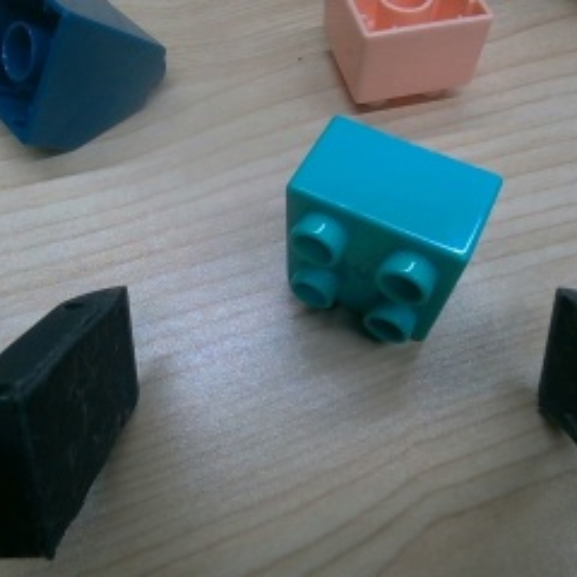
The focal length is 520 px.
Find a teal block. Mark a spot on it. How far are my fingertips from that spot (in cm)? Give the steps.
Where the fingertips would meet: pixel (333, 323), depth ≈ 11.4 cm
Teal block: pixel (388, 203), depth ≈ 8.6 cm
Ahead = object depth − fingertip depth = 8.6 − 11.4 = -2.8 cm
Right of the fingertips ≈ 0.7 cm
Down from the fingertips ≈ -2.2 cm
Total distance = √(ahead² + right² + down²) = √((-2.8)² + 0.7² + (-2.2)²) = 3.6 cm
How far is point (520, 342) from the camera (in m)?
0.108
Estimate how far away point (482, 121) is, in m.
0.138
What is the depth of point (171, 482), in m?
0.095
